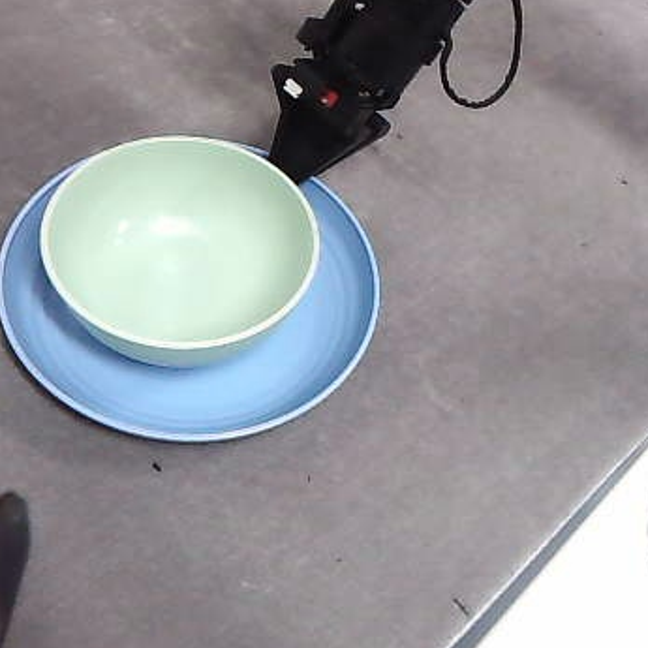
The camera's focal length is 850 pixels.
in the photo, which way should the gripper shift sideways to get in line with the blue plate @ <243, 395>? left
In the photo, compared with the blue plate @ <243, 395>, is the green bowl @ <181, 245> down or up? up
OK, so which way does the green bowl @ <181, 245> need to be slid to line up with the gripper, left or right in this view? right
gripper goes 0.2 m forward, fingertips past the blue plate @ <243, 395>? Reply YES or NO. NO
